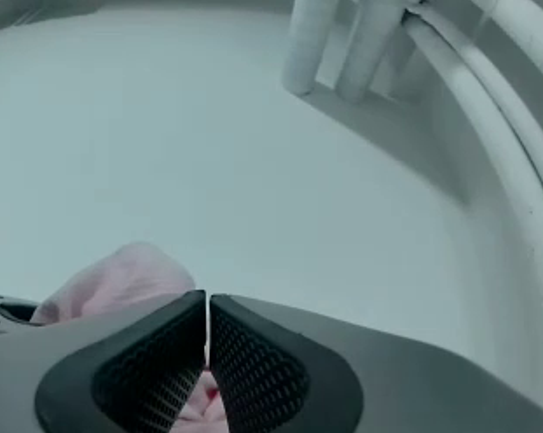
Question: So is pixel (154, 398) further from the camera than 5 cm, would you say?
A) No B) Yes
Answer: B

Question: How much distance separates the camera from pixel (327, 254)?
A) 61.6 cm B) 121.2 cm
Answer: A

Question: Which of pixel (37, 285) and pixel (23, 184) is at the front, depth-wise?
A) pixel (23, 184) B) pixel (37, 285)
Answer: B

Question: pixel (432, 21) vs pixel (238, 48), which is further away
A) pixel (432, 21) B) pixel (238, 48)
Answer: B

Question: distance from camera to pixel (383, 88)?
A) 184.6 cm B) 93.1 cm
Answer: B

